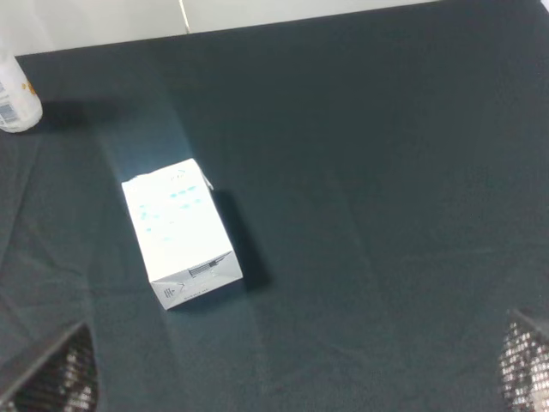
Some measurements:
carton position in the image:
column 180, row 233
